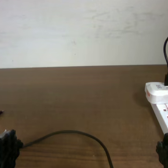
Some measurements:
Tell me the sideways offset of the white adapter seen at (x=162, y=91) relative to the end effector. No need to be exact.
Right 6 in
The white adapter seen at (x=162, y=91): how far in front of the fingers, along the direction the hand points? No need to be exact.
About 9 in
